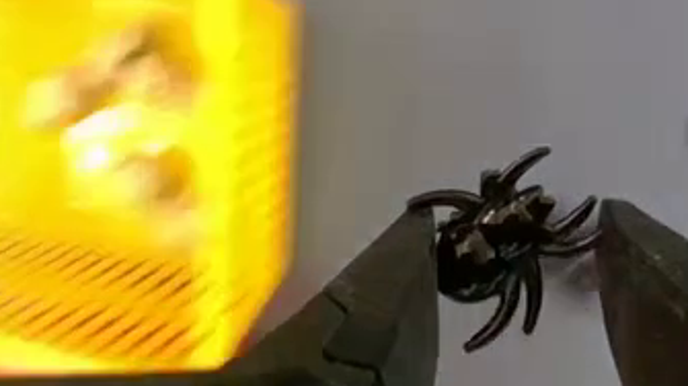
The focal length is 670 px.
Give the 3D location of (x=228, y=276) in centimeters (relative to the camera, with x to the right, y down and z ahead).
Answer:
(-2.6, 1.9, 16.3)

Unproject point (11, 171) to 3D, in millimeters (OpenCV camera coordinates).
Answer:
(-115, -8, 256)

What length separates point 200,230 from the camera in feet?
0.710

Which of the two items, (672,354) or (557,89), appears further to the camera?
(557,89)

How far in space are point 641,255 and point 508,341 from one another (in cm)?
12.3

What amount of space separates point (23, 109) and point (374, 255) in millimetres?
200

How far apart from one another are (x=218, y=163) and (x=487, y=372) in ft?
0.343

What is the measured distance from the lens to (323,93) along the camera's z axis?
0.672 ft

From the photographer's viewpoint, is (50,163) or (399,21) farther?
(50,163)

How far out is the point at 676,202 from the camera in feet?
0.556

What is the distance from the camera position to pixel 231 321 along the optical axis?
0.554 feet

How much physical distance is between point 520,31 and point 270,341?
0.135 m

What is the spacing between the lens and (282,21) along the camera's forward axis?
19.3 centimetres

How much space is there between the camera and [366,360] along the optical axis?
63 mm

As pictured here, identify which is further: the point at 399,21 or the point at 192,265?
the point at 192,265

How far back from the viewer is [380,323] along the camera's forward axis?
0.070 m

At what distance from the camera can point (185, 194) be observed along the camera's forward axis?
226 mm

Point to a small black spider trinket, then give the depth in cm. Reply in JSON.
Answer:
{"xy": [500, 241], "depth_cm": 9.9}
